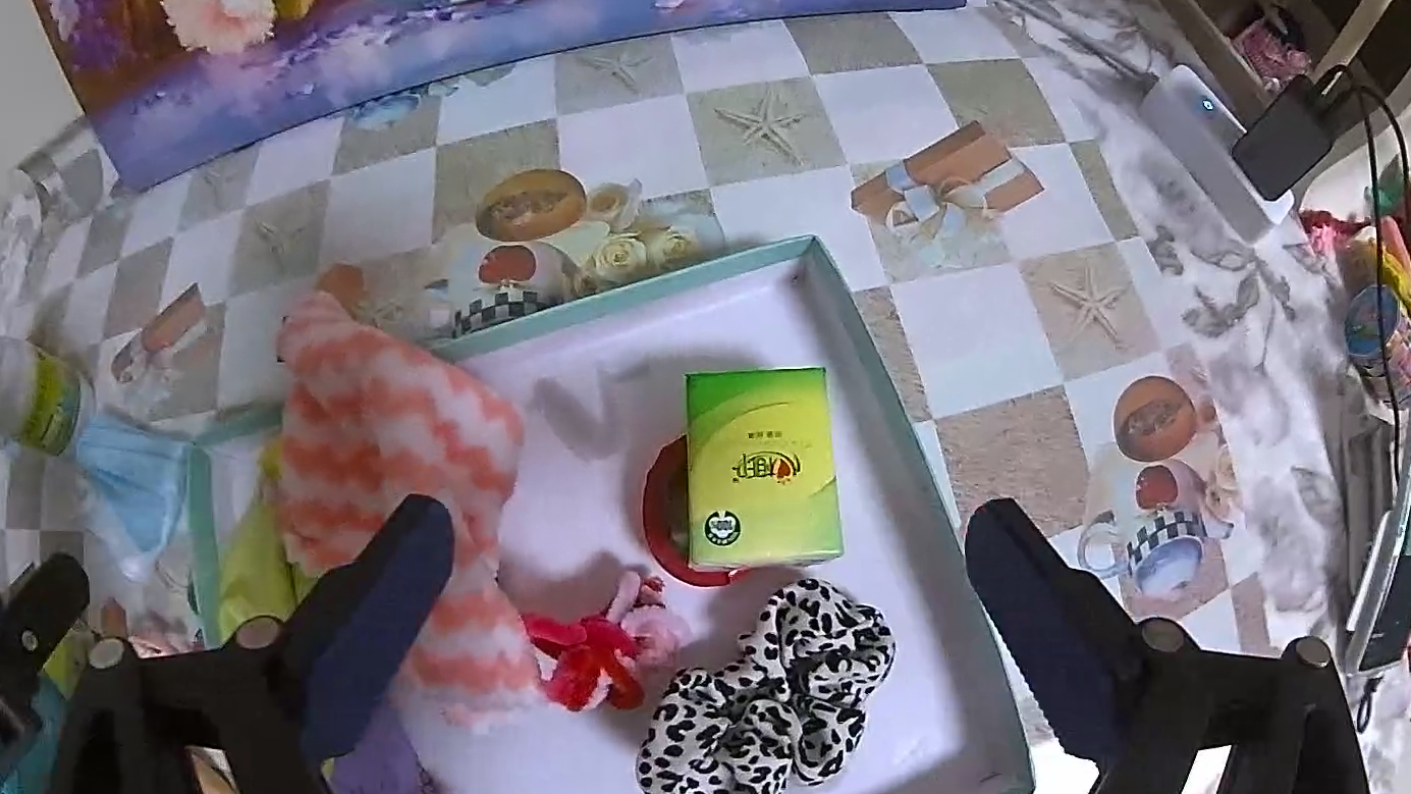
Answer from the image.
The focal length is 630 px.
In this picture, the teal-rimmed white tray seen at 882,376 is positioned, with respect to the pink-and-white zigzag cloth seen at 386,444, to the right.
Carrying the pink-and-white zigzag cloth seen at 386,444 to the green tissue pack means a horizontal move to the right in the frame.
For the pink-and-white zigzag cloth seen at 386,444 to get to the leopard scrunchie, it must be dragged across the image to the right.
